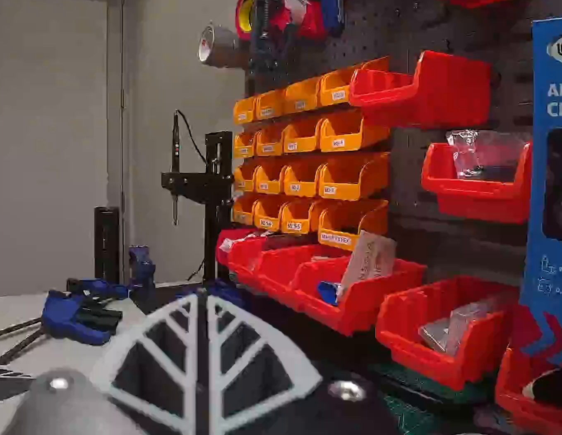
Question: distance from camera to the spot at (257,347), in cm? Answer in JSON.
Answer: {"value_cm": 9.2}

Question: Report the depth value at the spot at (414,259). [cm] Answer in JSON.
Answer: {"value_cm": 64.7}

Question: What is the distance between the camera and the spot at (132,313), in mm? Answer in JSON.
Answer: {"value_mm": 769}

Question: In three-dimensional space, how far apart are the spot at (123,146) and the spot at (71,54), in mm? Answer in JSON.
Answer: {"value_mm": 629}

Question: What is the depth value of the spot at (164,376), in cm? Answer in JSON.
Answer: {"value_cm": 8.3}

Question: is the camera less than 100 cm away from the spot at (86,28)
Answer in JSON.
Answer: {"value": false}

